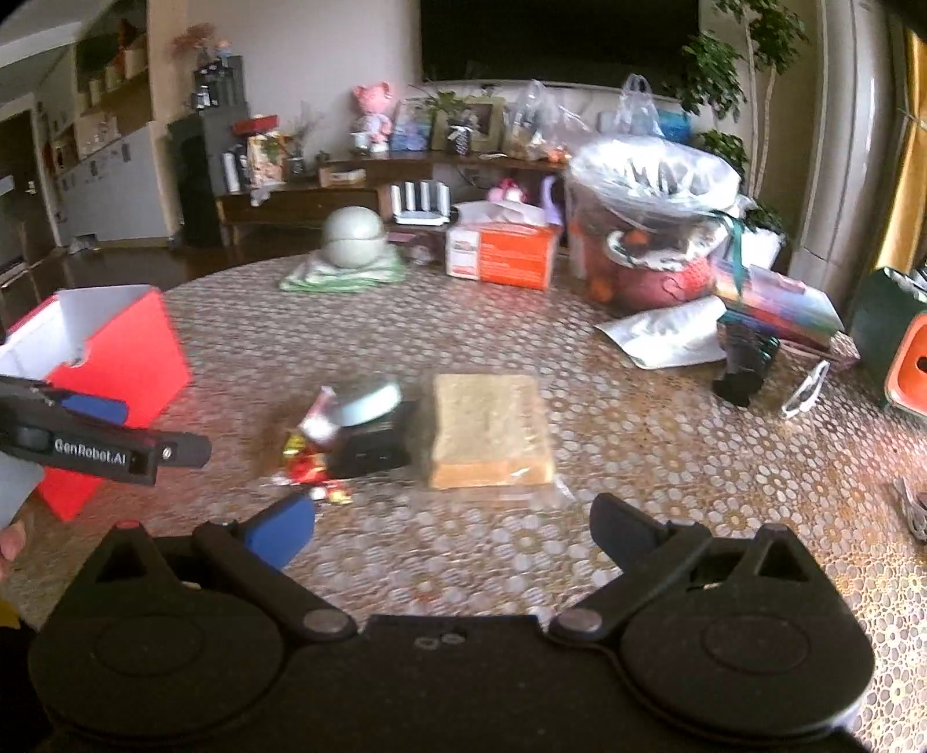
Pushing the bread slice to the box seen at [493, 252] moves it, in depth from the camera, farther
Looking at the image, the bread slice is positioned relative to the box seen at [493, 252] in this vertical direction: down.
